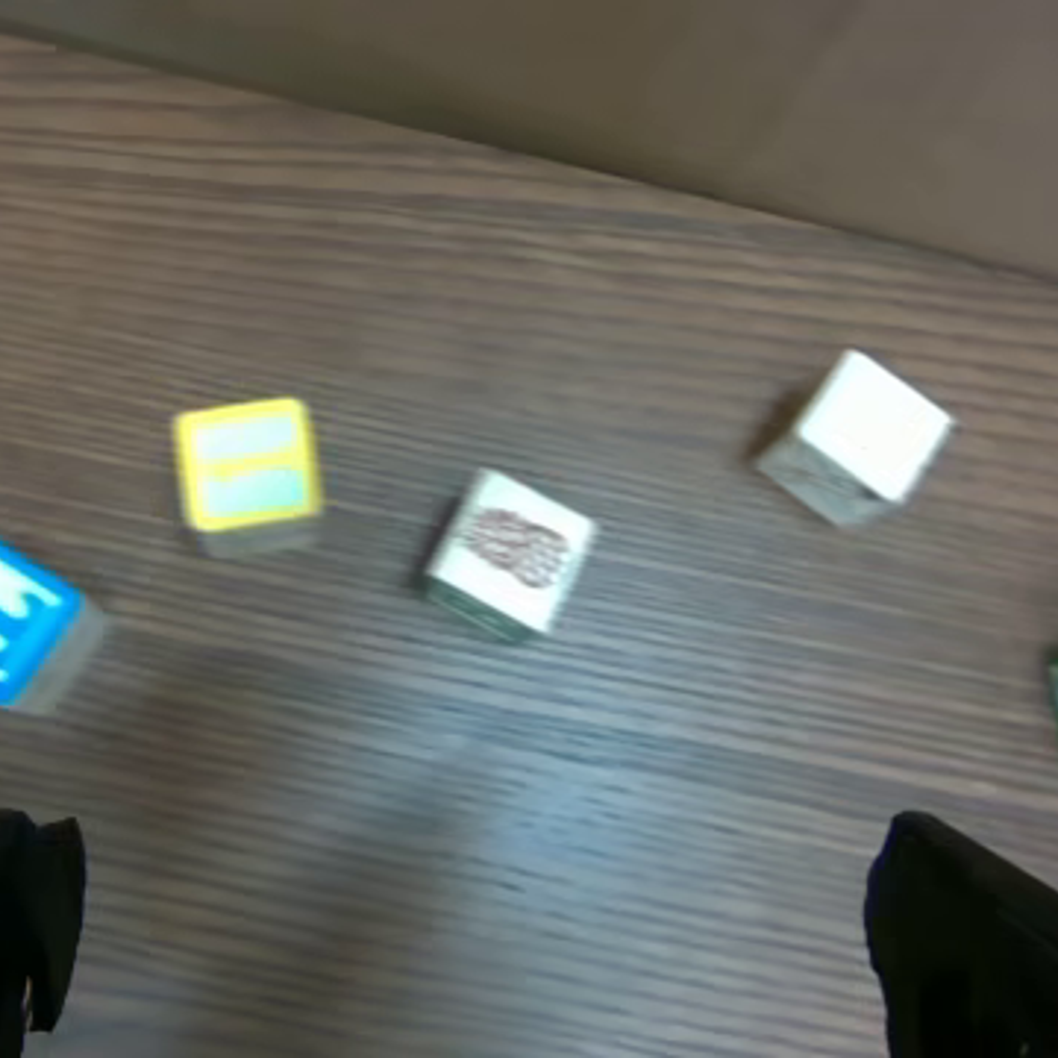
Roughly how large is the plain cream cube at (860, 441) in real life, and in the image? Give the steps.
Actual size ≈ 3.9 cm
Opposite edges: (813, 506), (905, 383)
Size in the image = √((905 - 813)² + (506 - 383)²) = 154 px
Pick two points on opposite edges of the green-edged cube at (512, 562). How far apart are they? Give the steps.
Actual size ≈ 3.2 cm
Opposite edges: (447, 529), (567, 591)
Size in the image = √((567 - 447)² + (591 - 529)²) = 135 px
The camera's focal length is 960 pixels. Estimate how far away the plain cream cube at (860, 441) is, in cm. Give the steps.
Distance from the camera = focal length · actual size / size in the image = 960 · 3.9 / 154 = 24.3 cm
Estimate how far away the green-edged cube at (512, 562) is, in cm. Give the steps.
Distance from the camera = focal length · actual size / size in the image = 960 · 3.2 / 135 = 22.8 cm
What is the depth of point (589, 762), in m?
0.248
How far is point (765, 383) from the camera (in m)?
0.281
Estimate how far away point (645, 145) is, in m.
0.285
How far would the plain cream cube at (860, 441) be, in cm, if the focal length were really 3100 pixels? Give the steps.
Distance from the camera = focal length · actual size / size in the image = 3100 · 3.9 / 154 = 78.5 cm
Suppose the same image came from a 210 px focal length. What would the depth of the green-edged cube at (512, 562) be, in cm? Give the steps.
Distance from the camera = focal length · actual size / size in the image = 210 · 3.2 / 135 = 5.0 cm
